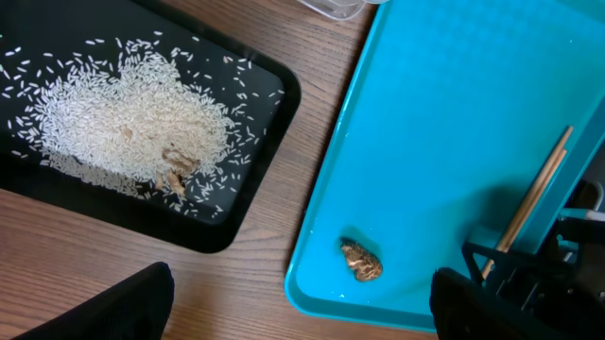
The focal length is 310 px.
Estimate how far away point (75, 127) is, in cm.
26.7
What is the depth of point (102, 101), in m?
0.263
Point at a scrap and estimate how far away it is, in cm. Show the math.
Pixel: (360, 262)
Edge pixels: (347, 265), (369, 251)
Span in the image = √((369 − 347)² + (265 − 251)²) = 26 px
Physical span ≈ 3.0 cm
Depth = focal length × physical span ÷ span in the image = 310 × 3.0 ÷ 26 = 35.8 cm
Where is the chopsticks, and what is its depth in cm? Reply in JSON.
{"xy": [534, 197], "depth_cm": 36.7}
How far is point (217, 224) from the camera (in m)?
0.318
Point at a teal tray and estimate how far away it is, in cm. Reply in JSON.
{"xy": [444, 112], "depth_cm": 31.9}
